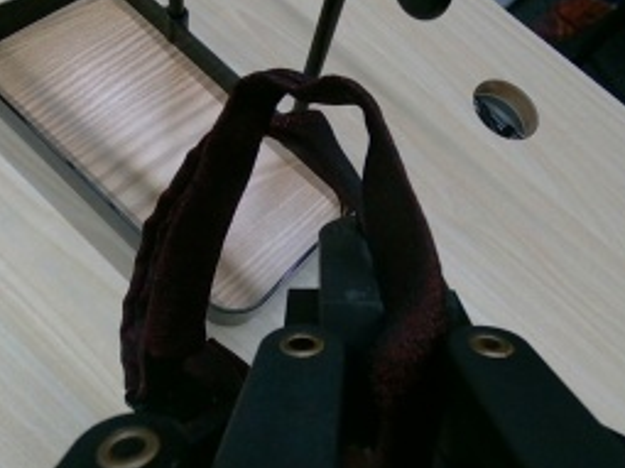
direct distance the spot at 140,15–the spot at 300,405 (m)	0.301
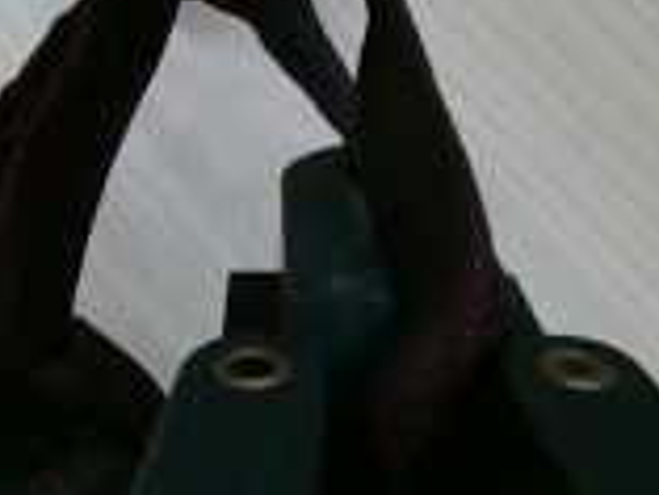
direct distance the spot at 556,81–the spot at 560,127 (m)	0.014
